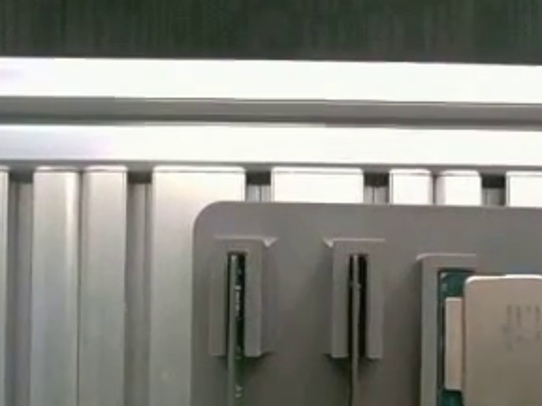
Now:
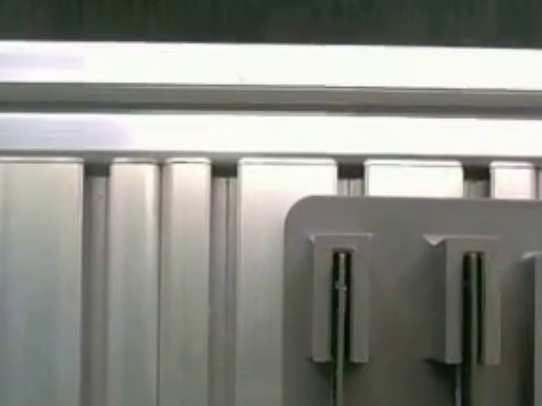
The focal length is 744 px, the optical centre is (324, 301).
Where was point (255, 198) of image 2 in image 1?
[167, 203]
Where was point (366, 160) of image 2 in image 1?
[272, 168]
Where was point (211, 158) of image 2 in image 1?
[128, 166]
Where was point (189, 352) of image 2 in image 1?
[106, 348]
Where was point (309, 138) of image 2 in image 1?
[221, 147]
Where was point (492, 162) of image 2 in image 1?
[391, 169]
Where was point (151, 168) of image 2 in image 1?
[71, 175]
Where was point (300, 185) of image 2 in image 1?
[209, 191]
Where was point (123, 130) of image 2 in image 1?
[48, 140]
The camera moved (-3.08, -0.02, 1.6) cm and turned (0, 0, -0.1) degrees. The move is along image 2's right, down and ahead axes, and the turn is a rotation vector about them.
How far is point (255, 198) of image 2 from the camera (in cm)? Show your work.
Same point in image 1: (167, 203)
Lens distortion: small
With the camera's turn undone = (167, 203) rotated by (0, 0, 0.1) degrees = (167, 203)
Disparity in x = 167 - 255 = -88 px
Pixels from centre = 167 - 324 = -157 px
Depth = (focal length * move right - pixels from centre * move ahead) / disparity = (744 * (-3.08) - (-157) * 1.6) / (-88) = (-2291.52 - (-251.2)) / (-88) = -2040.32 / (-88) = 23.2 cm
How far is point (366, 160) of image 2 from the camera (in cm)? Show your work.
Same point in image 1: (272, 168)
Lens distortion: small
With the camera's turn undone = (272, 168) rotated by (0, 0, 0.1) degrees = (272, 168)
Disparity in x = 272 - 366 = -94 px
Pixels from centre = 272 - 324 = -52 px
Depth = (focal length * move right - pixels from centre * move ahead) / disparity = (744 * (-3.08) - (-52) * 1.6) / (-94) = (-2291.52 - (-83.2)) / (-94) = -2208.32 / (-94) = 23.5 cm
